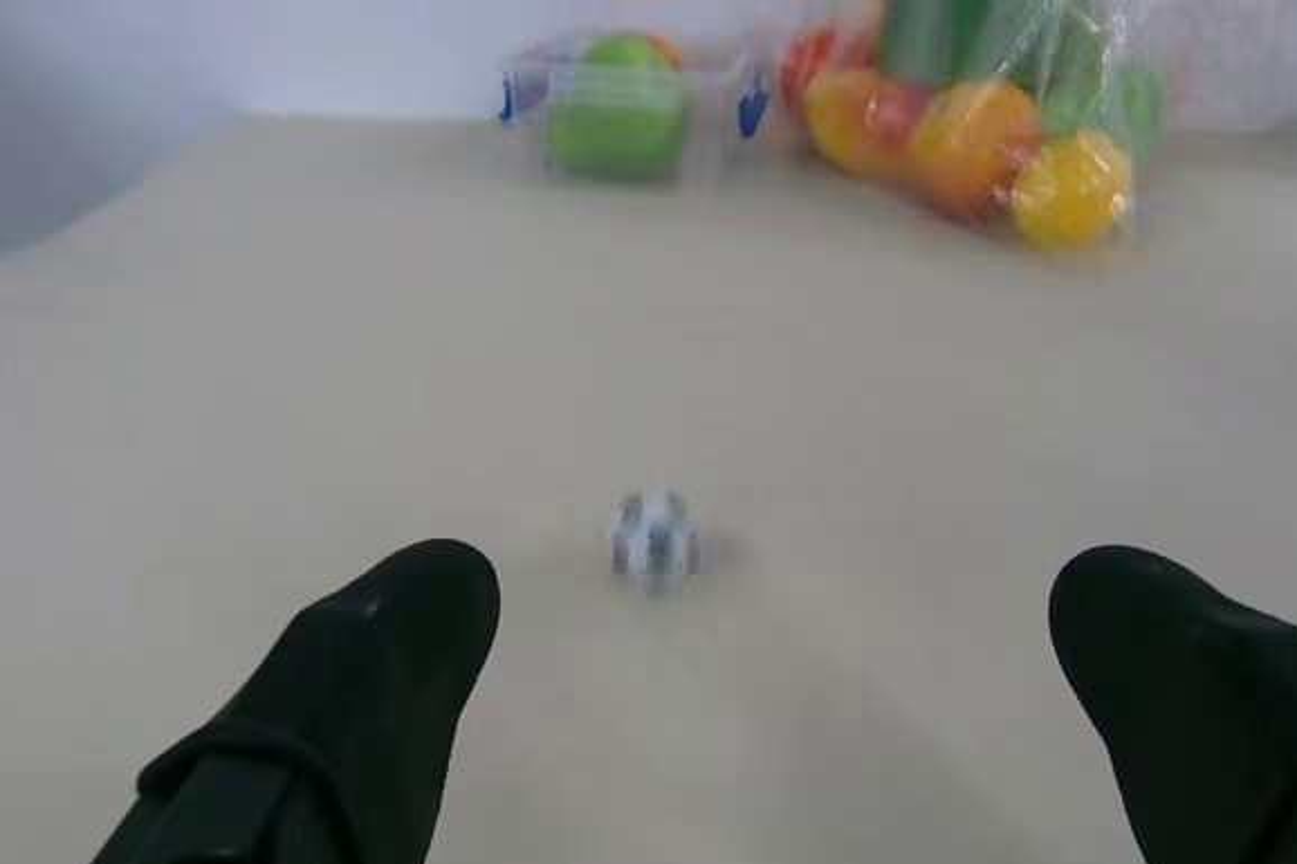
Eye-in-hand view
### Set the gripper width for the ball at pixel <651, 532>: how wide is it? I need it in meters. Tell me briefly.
About 0.023 metres.

